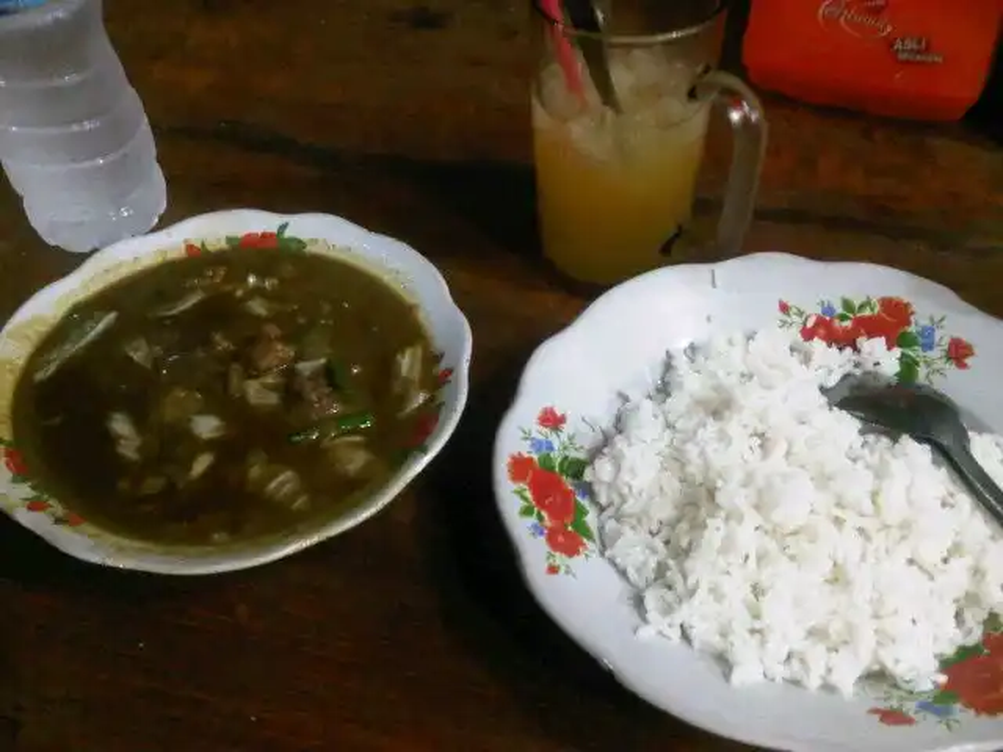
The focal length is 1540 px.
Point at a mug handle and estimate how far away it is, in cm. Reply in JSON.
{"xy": [740, 155], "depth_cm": 66.0}
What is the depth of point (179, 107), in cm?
83.5
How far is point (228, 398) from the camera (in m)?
0.63
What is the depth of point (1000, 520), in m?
0.58
